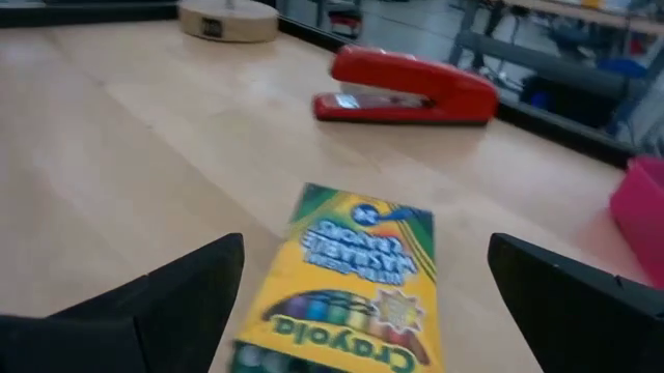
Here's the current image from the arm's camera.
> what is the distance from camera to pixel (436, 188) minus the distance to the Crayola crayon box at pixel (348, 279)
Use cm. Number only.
11.0
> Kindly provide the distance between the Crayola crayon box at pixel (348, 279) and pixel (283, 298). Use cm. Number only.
2.9
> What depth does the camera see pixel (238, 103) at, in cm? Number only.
31.7
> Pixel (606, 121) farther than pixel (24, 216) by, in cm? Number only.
165.1
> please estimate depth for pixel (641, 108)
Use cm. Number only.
208.6
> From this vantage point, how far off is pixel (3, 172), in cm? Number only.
19.9
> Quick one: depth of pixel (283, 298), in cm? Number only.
12.8
